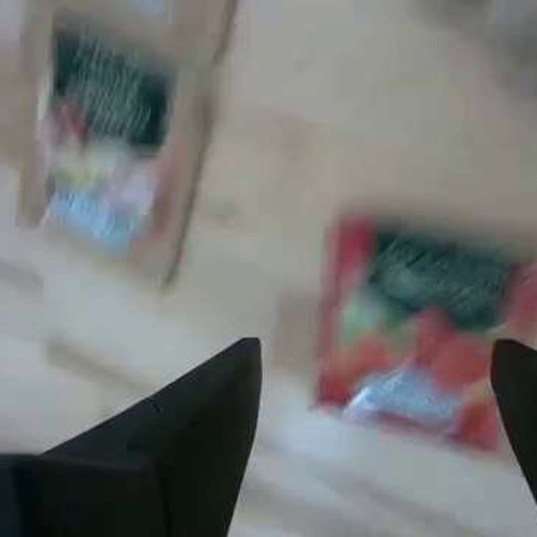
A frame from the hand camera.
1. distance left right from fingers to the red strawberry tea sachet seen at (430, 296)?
19 mm to the right.
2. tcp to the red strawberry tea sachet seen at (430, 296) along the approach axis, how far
About 39 mm.
